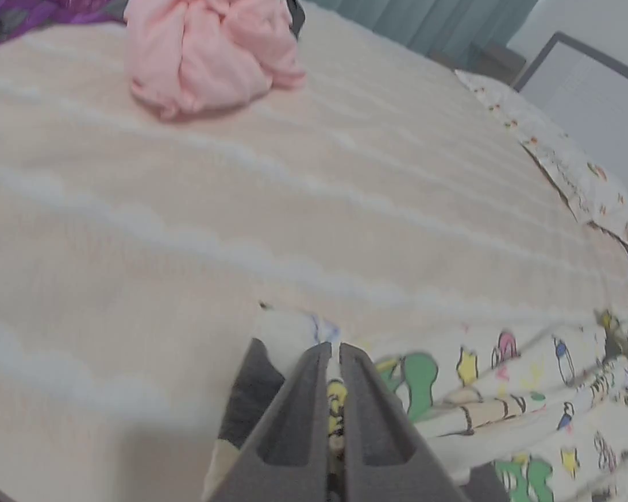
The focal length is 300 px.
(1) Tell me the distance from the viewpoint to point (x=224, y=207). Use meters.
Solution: ~0.163 meters
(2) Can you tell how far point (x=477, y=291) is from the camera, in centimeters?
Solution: ~20.7 centimeters
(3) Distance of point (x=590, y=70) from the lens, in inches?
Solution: ~28.0 inches
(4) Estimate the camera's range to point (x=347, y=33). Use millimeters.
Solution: ~665 millimeters
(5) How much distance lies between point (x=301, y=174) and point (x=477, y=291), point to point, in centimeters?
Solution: ~15.7 centimeters
